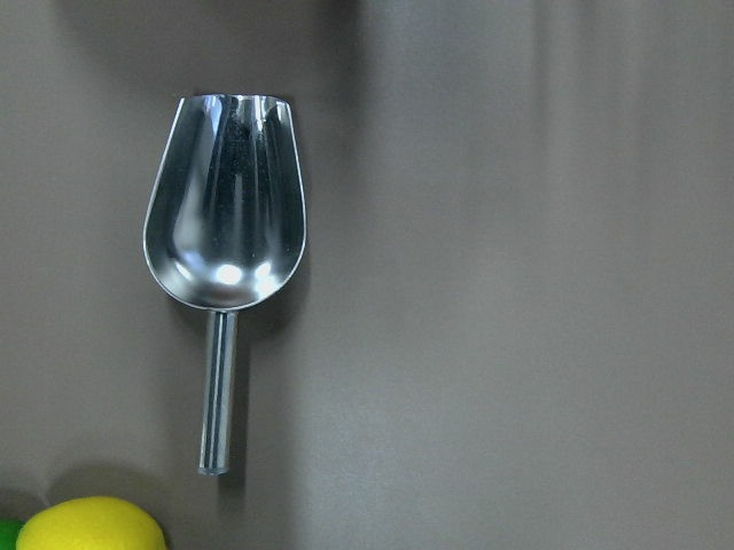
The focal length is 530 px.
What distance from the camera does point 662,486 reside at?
1.207 feet

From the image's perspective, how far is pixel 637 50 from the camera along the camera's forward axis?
36.2cm

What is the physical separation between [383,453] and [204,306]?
158 millimetres

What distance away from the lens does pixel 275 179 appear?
0.347 metres

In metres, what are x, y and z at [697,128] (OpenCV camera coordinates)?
(0.226, -0.099, 0.363)

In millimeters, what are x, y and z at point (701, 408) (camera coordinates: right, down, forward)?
(231, 94, 367)

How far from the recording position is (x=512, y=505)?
367mm

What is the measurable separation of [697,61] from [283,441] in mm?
386

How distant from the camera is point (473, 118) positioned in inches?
14.25

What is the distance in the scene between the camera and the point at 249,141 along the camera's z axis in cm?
34.9

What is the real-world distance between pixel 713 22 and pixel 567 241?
0.181m

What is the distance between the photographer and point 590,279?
1.196 feet

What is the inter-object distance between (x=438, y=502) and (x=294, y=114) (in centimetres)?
28.5

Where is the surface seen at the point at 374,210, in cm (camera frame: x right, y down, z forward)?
(0.4, -4.3, 36.3)

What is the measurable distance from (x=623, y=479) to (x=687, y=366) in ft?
0.297

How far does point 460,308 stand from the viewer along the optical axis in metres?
0.364

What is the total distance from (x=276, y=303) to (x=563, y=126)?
23.0cm

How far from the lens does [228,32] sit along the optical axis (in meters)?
0.360
